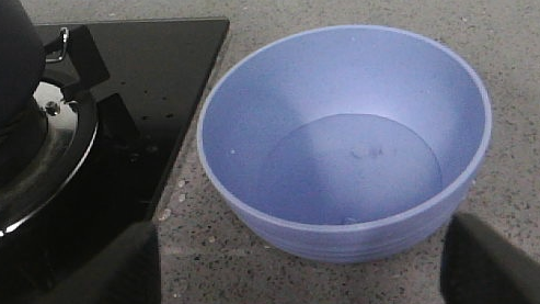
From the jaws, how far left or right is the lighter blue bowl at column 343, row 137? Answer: Estimate: 2.7 centimeters to the right.
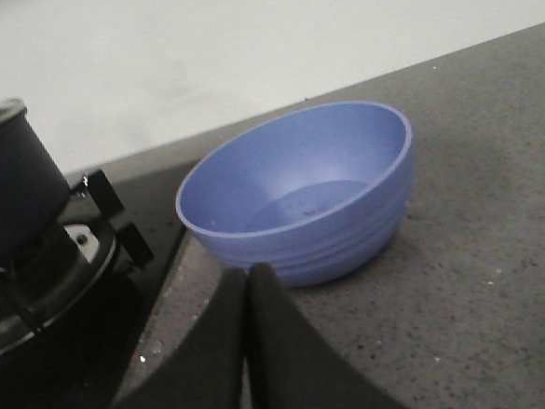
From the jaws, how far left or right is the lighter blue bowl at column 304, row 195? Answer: Estimate: 4.3 centimeters to the right.
